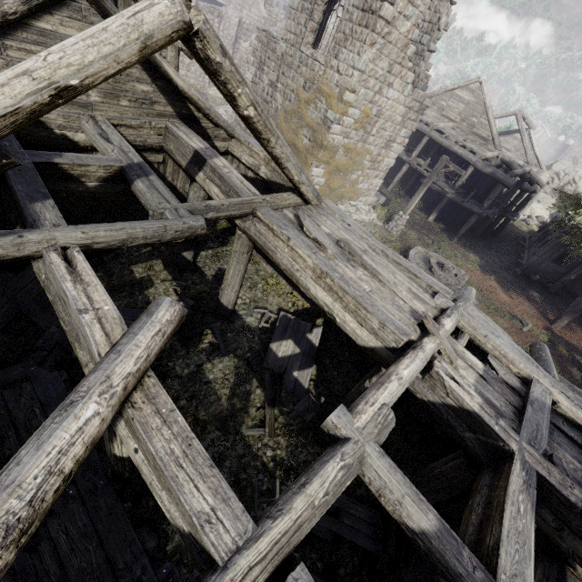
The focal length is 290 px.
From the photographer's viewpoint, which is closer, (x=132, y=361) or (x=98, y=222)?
(x=132, y=361)

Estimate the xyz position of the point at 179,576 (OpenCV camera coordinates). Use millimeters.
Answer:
(-2174, 5582, 5680)

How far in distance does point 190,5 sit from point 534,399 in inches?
321

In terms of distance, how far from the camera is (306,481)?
3.00 m

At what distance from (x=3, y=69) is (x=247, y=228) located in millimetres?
5788

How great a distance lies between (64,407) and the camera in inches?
96.7

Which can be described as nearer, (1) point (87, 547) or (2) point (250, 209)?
(1) point (87, 547)

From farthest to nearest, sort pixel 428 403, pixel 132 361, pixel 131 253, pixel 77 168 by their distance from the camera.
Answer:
pixel 131 253, pixel 77 168, pixel 428 403, pixel 132 361

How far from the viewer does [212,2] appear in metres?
39.4

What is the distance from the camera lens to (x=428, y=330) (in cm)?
557

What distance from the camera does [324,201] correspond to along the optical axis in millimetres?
8367

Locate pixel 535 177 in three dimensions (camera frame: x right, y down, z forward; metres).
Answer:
(18.97, -8.80, 22.61)

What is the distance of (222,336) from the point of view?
30.6 ft

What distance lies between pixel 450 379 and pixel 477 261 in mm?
18048

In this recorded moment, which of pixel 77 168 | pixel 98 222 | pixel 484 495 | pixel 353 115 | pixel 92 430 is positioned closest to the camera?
pixel 92 430

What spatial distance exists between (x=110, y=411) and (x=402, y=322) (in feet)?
16.0

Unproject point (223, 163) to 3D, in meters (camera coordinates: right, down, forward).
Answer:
(-1.81, -3.42, 7.79)

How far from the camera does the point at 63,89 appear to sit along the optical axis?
10.4 feet

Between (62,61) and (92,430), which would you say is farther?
(62,61)

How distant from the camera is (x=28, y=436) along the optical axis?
485 centimetres

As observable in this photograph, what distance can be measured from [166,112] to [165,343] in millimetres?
7990

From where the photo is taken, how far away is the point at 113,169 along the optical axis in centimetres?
601

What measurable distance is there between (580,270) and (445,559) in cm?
2366
